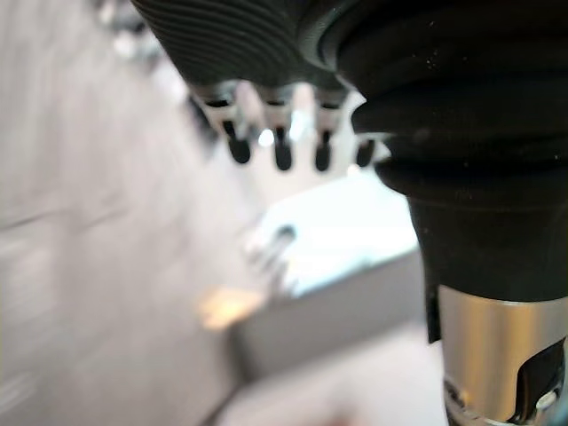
How big is the depth gap between pixel (215, 121) and pixel (553, 390)?
Answer: ~8.6 cm
In this picture, how far from the camera is pixel (210, 19)?
Answer: ~7.3 cm
Please determine how far apart pixel (264, 30) and pixel (265, 94) are.
Answer: ~3.9 cm
